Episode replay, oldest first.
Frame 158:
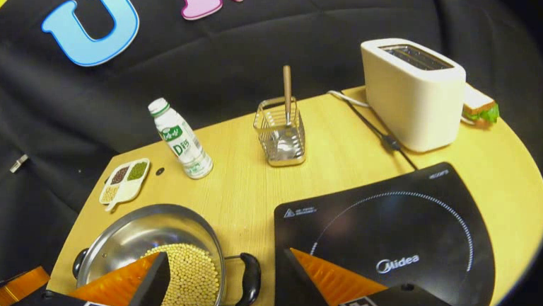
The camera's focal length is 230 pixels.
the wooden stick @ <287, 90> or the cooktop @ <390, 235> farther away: wooden stick
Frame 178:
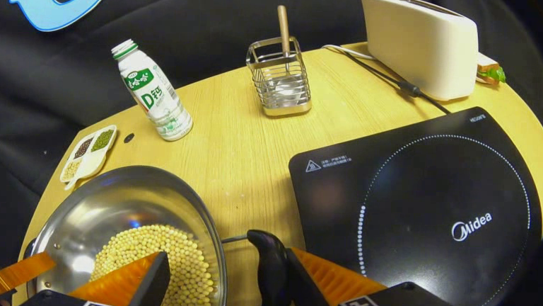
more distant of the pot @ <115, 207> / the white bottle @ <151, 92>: white bottle
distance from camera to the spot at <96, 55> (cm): 44
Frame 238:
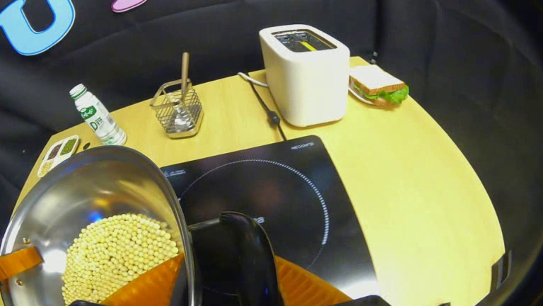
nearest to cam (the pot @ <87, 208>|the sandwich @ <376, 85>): pot
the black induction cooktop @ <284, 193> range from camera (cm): 28
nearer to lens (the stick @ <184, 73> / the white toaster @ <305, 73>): white toaster
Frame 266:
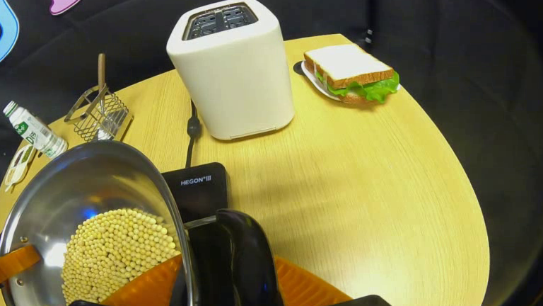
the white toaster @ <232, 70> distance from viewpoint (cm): 21
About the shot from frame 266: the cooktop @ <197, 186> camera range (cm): 21
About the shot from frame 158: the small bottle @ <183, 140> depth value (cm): 41
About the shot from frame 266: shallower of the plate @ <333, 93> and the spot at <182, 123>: plate @ <333, 93>
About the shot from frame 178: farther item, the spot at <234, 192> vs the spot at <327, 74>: spot at <327, 74>
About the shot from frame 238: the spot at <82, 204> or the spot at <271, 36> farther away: spot at <271, 36>
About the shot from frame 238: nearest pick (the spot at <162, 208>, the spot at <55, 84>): spot at <162, 208>
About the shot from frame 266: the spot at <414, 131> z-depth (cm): 27
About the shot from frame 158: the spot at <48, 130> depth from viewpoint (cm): 54
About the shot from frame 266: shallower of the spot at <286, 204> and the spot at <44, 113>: spot at <286, 204>
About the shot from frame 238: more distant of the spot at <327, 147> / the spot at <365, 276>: spot at <327, 147>
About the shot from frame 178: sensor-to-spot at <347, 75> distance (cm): 39
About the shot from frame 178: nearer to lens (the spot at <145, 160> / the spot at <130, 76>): spot at <130, 76>
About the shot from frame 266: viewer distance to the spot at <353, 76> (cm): 28
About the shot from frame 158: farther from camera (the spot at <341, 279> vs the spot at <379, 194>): spot at <379, 194>
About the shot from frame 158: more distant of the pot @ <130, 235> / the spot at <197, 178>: spot at <197, 178>
